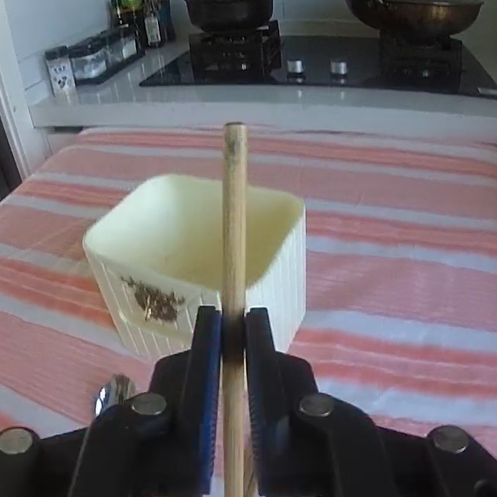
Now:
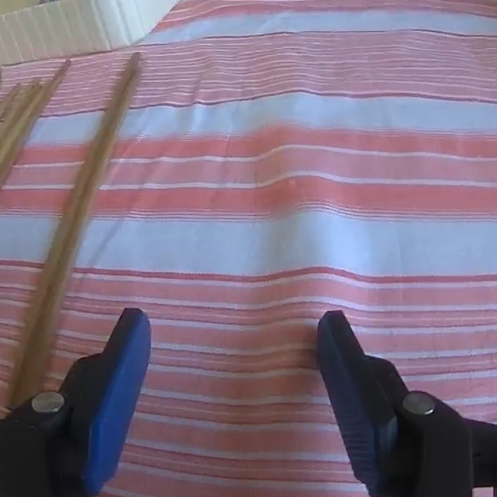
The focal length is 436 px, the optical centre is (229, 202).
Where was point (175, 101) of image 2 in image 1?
hidden
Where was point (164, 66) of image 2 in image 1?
hidden
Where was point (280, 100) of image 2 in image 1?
out of view
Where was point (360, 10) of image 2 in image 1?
[453, 389]
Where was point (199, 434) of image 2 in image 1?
out of view
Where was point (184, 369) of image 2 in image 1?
out of view
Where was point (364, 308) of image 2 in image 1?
out of view
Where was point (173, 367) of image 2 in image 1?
out of view
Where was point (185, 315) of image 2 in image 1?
out of view
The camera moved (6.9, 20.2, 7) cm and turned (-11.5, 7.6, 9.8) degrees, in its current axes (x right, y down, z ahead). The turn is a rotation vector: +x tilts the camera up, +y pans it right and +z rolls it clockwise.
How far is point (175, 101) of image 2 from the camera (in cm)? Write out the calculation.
Same point in image 1: hidden, so can't triangulate
Depth by eye ~ 23.7 cm
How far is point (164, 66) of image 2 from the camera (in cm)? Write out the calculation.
Same point in image 1: hidden, so can't triangulate
Depth by eye ~ 26.9 cm
